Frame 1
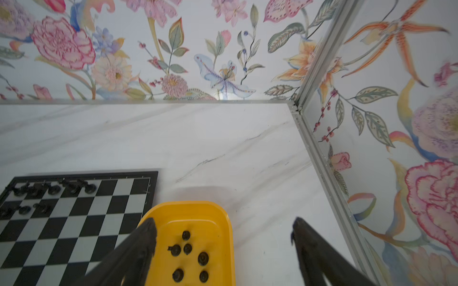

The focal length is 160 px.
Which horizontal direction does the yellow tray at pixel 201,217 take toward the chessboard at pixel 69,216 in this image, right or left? left
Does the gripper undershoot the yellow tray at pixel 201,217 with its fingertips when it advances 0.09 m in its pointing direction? Yes.
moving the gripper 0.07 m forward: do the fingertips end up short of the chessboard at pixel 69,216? Yes.
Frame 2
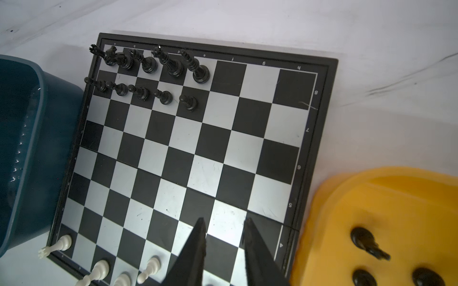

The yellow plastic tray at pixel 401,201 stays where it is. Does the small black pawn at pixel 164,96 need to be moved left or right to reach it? right
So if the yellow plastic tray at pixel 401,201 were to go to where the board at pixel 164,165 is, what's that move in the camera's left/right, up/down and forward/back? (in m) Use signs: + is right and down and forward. [-0.235, -0.024, 0.047]
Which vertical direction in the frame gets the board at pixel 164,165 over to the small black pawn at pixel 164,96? up
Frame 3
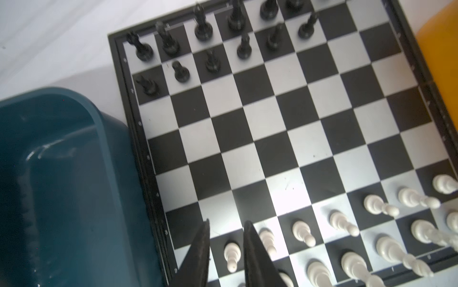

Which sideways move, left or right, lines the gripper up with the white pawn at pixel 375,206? right
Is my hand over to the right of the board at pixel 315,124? No.
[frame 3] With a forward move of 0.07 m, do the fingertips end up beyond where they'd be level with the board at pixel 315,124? No.
